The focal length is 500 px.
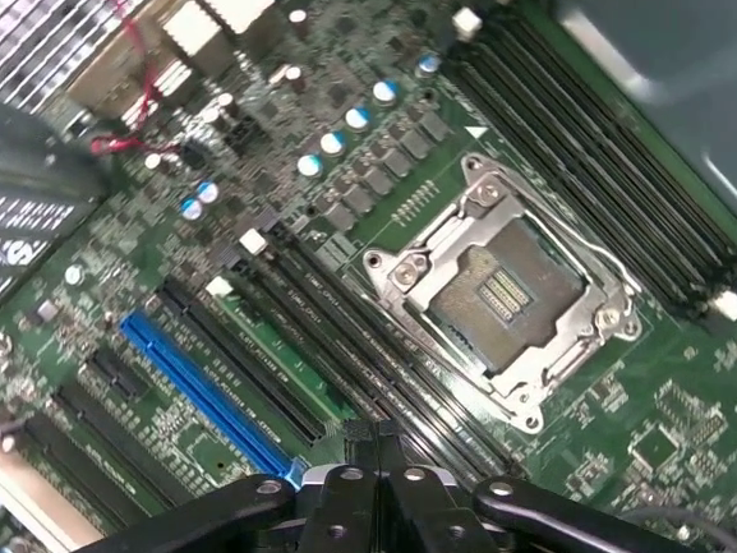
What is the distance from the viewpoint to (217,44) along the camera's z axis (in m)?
0.182

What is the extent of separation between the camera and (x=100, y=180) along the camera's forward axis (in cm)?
20.3

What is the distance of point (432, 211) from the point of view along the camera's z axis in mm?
207

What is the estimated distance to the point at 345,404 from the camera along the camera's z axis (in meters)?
0.208

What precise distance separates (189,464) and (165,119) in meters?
0.143

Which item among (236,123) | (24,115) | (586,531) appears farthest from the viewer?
(236,123)

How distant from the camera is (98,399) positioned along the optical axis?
0.207 meters

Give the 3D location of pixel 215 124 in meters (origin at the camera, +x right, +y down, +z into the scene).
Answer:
(-0.062, -0.061, 0.201)

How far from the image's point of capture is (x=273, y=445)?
8.24 inches

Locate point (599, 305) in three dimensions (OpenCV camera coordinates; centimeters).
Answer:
(9.3, 1.2, 20.5)

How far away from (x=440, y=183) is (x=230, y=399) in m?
0.125

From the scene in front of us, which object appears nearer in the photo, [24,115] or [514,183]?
[24,115]

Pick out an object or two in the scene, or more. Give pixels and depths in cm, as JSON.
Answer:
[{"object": "ram", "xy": [285, 351], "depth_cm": 20.4}]

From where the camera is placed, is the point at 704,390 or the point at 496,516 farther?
the point at 704,390

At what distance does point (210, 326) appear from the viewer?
0.198 metres

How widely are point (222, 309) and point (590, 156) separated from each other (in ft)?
0.536

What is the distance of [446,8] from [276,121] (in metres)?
0.082

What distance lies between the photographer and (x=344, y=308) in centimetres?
20.6
